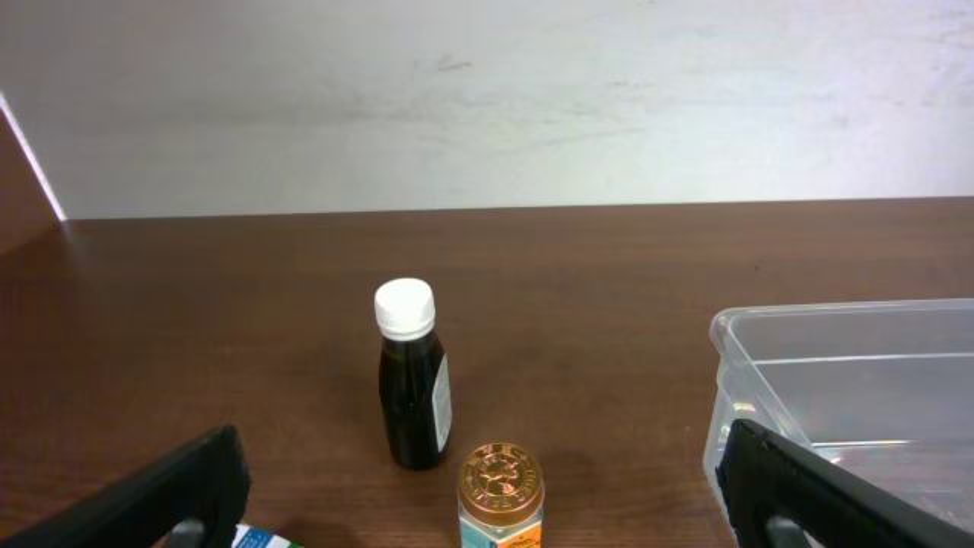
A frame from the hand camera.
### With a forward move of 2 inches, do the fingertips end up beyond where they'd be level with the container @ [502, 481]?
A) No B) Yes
A)

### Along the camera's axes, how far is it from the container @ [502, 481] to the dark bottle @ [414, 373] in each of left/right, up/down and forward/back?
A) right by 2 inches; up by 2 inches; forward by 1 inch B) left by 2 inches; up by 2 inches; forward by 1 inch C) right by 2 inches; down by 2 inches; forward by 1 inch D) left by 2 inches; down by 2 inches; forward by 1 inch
B)

